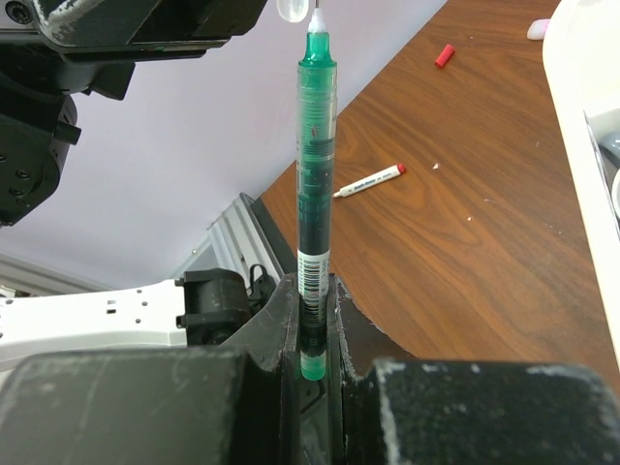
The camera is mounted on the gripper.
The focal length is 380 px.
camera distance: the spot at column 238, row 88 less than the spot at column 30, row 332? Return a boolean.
false
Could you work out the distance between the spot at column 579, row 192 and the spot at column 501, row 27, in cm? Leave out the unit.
39.8
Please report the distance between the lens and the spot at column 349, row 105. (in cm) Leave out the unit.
61.3
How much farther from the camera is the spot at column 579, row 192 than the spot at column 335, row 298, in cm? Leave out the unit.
7.9
